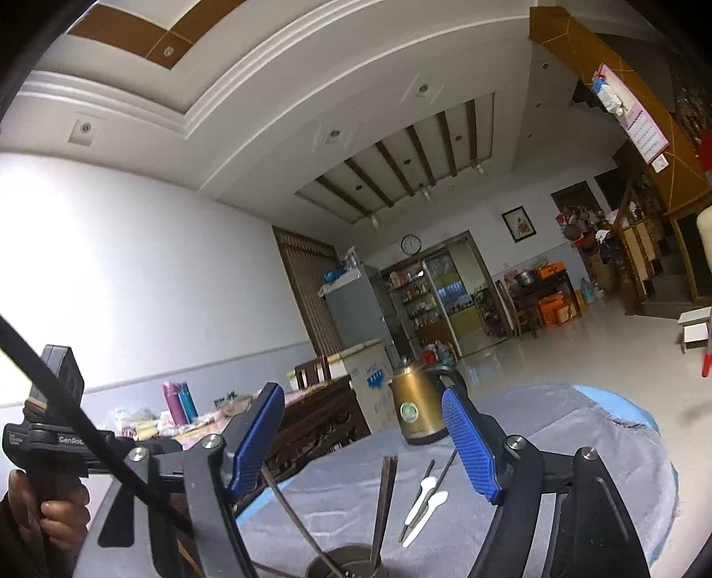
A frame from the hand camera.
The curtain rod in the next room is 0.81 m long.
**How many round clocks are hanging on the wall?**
One clock

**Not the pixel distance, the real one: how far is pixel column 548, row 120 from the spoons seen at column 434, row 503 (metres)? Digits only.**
5.01

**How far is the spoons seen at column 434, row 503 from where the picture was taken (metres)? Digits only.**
0.36

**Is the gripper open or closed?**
The gripper is open, with a wide gap between its blue pads.

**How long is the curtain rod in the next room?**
0.81 m

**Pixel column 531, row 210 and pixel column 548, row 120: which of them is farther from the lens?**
pixel column 531, row 210

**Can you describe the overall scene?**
This is a large room in a home, with pale walls and a decorated ceiling. In front is a table covered with a grey cloth, holding a gold-coloured kettle and some utensils. Further back are a fridge, shelves seen through a doorway, and a staircase on the right.

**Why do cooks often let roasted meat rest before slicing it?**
Resting helps the meat keep more of its juices when it is cut.

